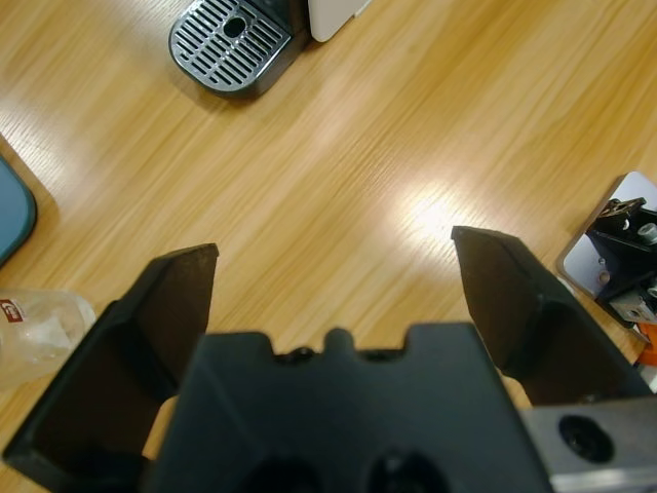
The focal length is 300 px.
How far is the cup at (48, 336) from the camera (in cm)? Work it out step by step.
Physical size ≈ 6.3 cm
Opposite edges: (48, 290), (48, 374)
Apparent size = 374 − 290 = 84 px
Distance from the camera = focal length × physical size ÷ apparent size = 300 × 6.3 ÷ 84 = 22.5 cm
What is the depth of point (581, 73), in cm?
26.5
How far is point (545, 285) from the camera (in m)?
0.075
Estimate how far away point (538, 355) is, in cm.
7.9
